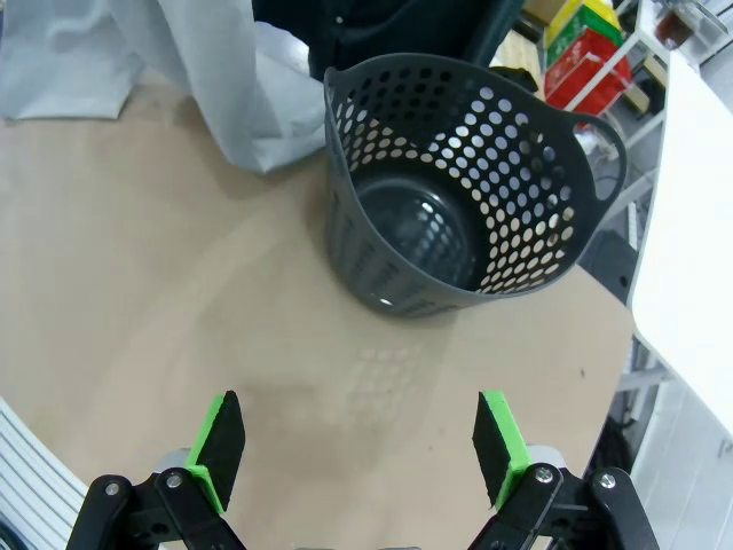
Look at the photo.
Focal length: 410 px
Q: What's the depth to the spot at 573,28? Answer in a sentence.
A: From the viewpoint of this photo, the spot at 573,28 is 175.7 cm away.
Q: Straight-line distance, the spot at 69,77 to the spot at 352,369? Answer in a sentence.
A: The estimated distance from the spot at 352,369 to the spot at 69,77 is 60.8 cm.
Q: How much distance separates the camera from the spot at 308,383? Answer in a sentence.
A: The scene depth at the spot at 308,383 is 42.8 cm.
